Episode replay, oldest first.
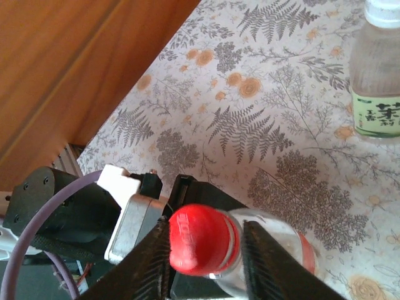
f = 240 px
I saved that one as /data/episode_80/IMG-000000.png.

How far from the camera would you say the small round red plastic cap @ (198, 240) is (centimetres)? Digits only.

10.1

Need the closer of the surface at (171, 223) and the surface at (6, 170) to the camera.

surface at (171, 223)

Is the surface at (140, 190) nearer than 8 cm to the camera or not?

nope

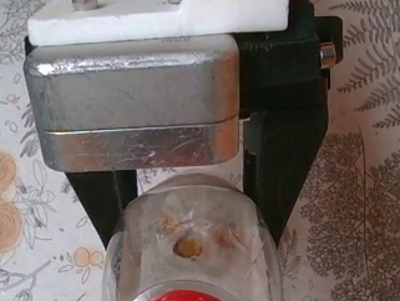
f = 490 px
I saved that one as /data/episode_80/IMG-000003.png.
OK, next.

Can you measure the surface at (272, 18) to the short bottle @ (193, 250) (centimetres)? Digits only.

5.6

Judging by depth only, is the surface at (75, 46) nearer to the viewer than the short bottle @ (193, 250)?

yep

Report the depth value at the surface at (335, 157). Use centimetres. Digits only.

35.8

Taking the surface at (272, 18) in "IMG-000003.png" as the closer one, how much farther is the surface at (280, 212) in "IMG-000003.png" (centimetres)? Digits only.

6.6

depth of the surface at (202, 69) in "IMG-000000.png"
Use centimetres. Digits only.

51.0

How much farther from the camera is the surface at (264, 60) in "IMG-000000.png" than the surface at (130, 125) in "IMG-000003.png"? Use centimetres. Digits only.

33.9

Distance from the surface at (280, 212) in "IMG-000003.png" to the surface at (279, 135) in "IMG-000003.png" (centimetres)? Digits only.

2.7

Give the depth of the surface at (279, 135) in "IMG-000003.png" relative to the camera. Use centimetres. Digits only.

15.5

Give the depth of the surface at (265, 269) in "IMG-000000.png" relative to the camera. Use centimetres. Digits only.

6.2

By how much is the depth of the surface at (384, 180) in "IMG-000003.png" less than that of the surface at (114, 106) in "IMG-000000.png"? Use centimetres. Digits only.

34.4

